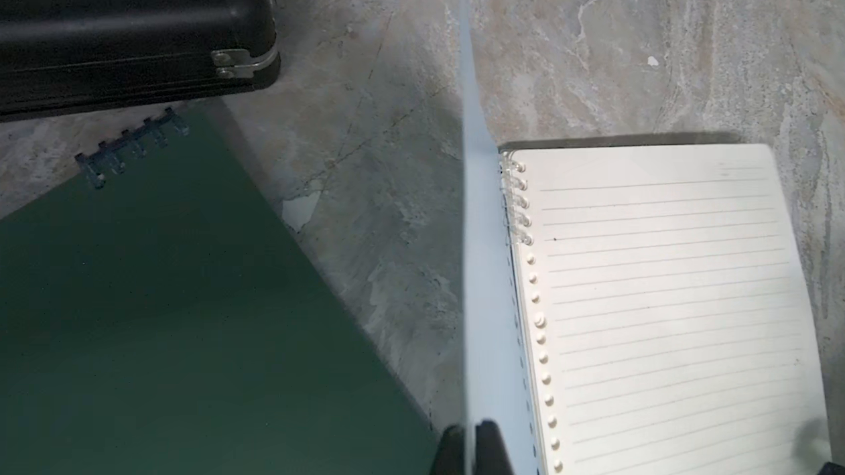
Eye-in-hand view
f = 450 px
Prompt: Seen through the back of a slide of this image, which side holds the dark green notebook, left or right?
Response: right

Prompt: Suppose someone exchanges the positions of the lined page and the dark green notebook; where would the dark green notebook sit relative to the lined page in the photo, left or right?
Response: right

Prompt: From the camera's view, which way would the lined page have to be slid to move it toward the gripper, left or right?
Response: left

